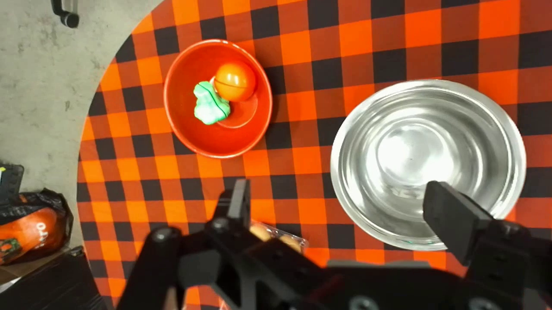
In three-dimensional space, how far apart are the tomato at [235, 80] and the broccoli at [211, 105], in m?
Estimated: 0.050 m.
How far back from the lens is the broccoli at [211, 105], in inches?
Depth: 17.5 in.
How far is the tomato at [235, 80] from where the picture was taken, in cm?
I'd estimate 43.1 cm.
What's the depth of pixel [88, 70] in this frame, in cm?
Its depth is about 138.5 cm.
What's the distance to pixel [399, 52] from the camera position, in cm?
It's roughly 40.7 cm from the lens.
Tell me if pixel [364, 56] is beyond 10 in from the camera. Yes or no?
Yes
